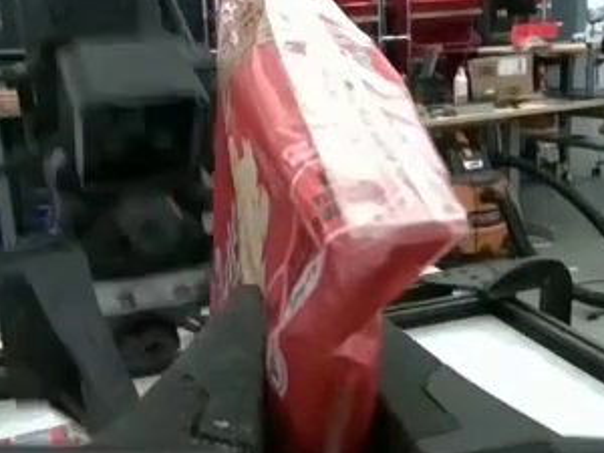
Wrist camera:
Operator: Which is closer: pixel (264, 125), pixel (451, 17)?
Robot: Pixel (264, 125).
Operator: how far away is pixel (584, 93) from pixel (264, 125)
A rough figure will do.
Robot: Roughly 376 centimeters.
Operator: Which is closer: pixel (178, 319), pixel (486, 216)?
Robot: Pixel (178, 319) is closest.
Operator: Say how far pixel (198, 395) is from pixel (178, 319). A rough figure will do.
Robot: Just about 18 centimeters.
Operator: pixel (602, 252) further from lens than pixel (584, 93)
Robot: no
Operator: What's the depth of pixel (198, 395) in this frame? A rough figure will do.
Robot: It's roughly 7 centimeters from the lens.
